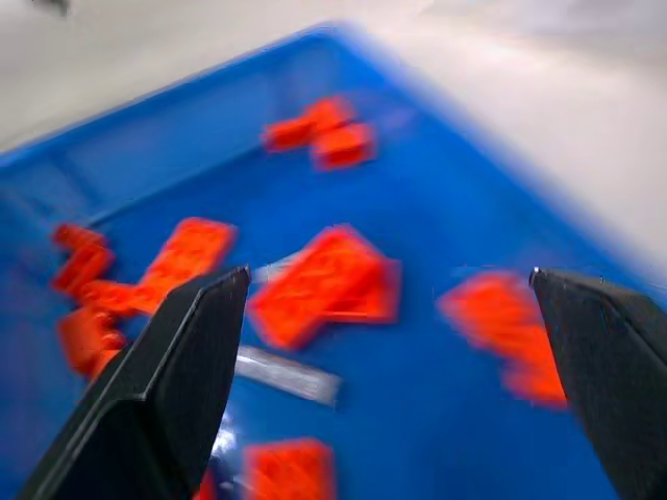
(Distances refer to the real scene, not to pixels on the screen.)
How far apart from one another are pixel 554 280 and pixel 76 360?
20.8cm

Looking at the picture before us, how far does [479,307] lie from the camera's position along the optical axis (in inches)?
7.46

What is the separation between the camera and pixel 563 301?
0.291ft

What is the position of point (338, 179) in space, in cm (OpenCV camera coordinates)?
(0.6, -4.4, 25.7)

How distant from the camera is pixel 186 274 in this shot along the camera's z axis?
225 mm

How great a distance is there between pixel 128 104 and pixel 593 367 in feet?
0.855

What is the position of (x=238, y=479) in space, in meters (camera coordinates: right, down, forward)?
(-0.036, 0.093, 0.165)

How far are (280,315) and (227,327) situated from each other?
11.9cm

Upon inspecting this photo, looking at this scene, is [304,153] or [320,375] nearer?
[320,375]

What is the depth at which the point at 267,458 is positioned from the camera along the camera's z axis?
0.548 ft

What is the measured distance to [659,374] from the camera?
0.200 feet

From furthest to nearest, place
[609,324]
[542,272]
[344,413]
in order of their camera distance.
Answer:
[344,413], [542,272], [609,324]

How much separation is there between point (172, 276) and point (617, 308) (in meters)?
0.205

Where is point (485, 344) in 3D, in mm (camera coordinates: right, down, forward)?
(72, 43, 187)

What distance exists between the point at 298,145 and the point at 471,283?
0.492ft

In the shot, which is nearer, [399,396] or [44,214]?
[399,396]

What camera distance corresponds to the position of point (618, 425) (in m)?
0.070

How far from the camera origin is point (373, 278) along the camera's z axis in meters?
0.206

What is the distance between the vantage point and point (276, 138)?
0.280 m

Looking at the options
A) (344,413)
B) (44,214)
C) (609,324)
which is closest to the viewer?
(609,324)

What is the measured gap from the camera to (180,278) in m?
0.224

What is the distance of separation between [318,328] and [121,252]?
0.440ft

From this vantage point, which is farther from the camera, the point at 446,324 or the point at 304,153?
the point at 304,153
